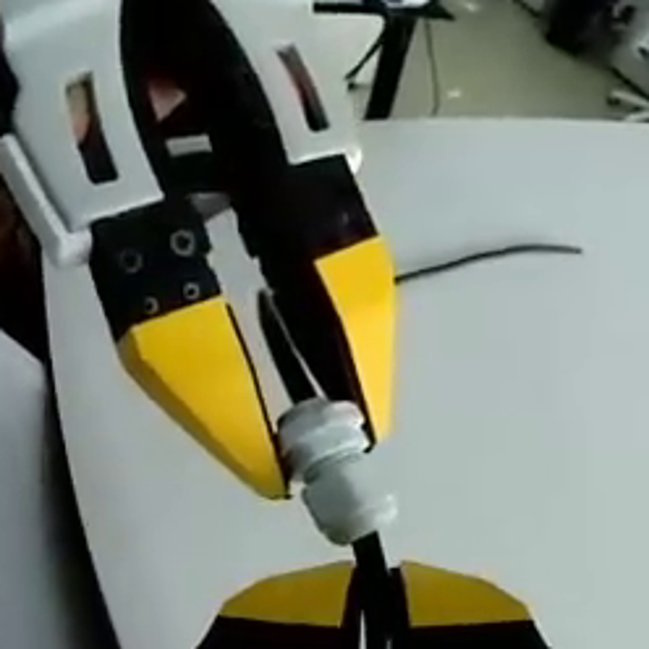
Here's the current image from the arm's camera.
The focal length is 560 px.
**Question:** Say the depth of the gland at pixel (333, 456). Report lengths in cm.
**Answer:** 11.6 cm

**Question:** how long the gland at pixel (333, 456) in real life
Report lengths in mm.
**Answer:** 33 mm

